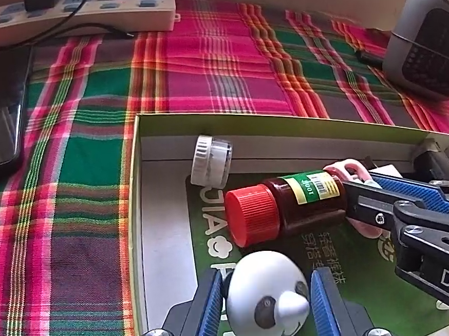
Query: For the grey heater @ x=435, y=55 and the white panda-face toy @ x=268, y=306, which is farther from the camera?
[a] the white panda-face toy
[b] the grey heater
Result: [b] the grey heater
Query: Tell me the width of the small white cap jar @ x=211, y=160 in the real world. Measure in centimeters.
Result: 1.9cm
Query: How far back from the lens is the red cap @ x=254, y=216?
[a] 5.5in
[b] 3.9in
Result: [a] 5.5in
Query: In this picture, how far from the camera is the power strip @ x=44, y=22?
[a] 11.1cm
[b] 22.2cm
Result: [b] 22.2cm
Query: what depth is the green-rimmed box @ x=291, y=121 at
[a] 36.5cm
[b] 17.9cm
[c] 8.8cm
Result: [b] 17.9cm
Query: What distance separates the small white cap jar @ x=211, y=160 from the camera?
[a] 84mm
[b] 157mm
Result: [b] 157mm
